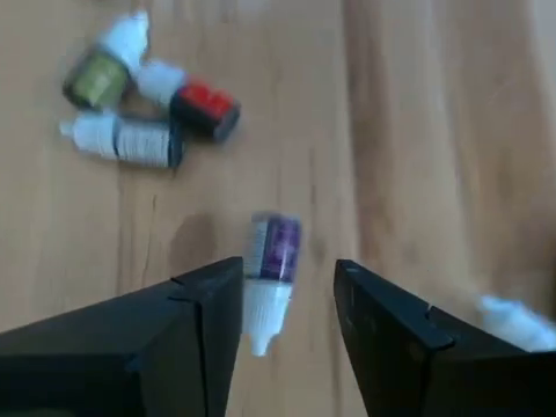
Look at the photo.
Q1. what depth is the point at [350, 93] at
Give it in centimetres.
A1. 16.4 centimetres

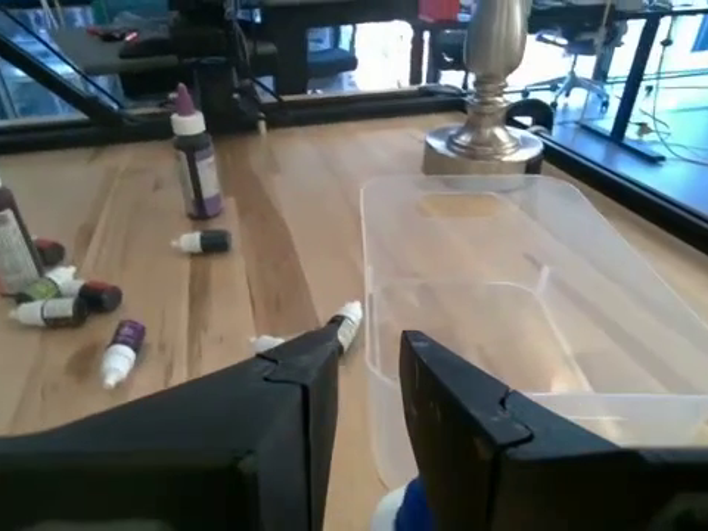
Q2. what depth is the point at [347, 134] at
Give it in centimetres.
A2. 65.4 centimetres

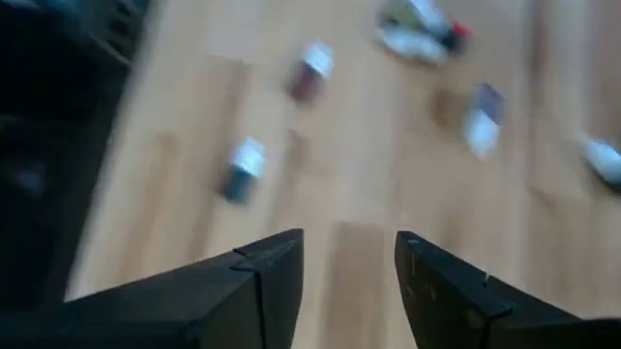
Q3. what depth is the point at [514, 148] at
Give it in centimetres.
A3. 25.8 centimetres

